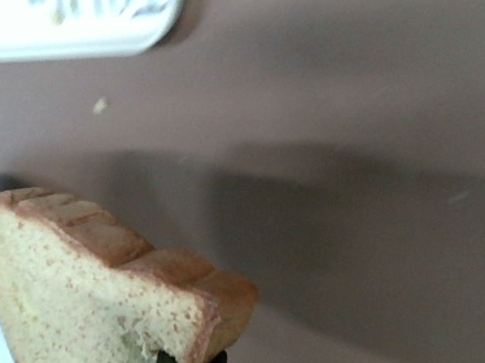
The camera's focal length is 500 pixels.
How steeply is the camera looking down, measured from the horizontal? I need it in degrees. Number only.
53
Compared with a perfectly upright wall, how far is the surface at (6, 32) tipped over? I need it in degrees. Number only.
90
